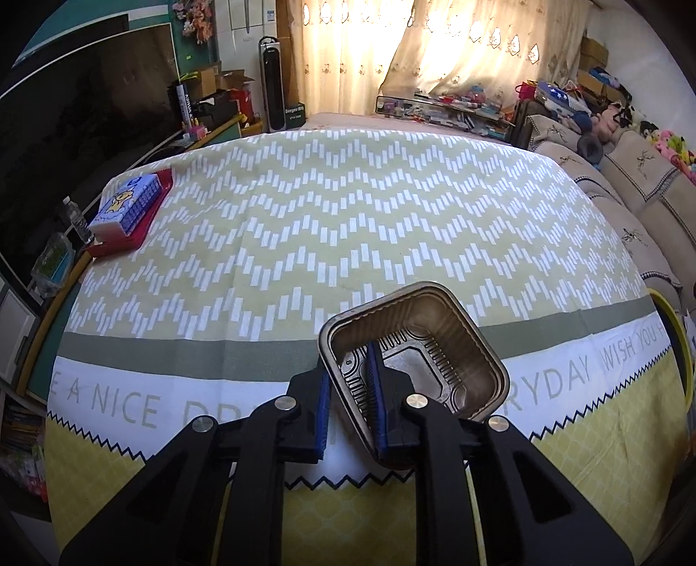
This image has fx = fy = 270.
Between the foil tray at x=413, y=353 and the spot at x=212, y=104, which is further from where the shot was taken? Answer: The spot at x=212, y=104 is deeper.
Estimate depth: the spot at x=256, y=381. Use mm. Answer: I'd say 121 millimetres.
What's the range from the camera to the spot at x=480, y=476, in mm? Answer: Around 56 millimetres.
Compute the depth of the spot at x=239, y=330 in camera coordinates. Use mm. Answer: 138 millimetres, roughly.
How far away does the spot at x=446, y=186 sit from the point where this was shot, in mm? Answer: Looks like 232 millimetres.
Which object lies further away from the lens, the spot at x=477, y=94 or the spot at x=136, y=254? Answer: That's the spot at x=477, y=94.
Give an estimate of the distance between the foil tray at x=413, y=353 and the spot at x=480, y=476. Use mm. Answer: 74 millimetres or so.
